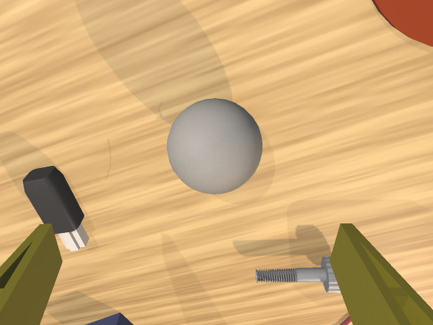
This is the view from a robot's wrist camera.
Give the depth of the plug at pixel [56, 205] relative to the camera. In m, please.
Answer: 0.175 metres
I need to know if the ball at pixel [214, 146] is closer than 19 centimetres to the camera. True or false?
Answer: True
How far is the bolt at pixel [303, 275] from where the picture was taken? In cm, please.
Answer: 19.9 centimetres
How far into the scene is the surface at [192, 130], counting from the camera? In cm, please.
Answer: 13.1 centimetres
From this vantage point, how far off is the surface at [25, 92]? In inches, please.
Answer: 6.3 inches
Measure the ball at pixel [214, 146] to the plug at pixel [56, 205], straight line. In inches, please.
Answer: 3.8 inches
